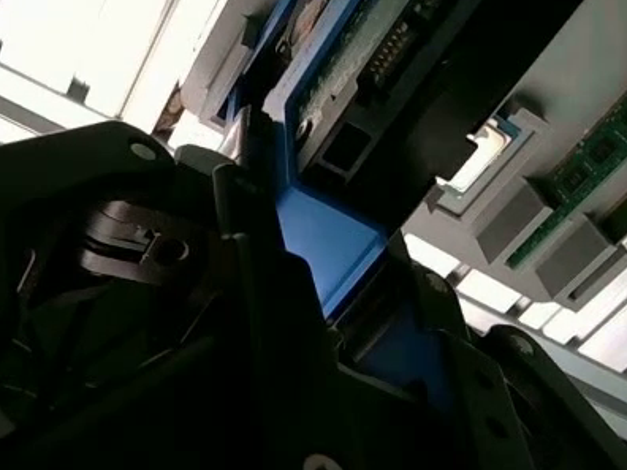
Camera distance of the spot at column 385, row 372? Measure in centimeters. 11cm
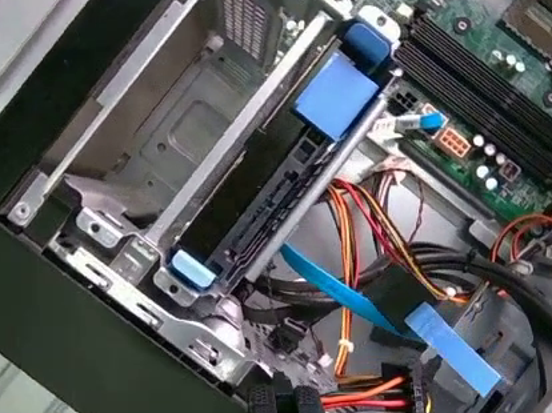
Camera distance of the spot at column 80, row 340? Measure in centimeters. 17cm
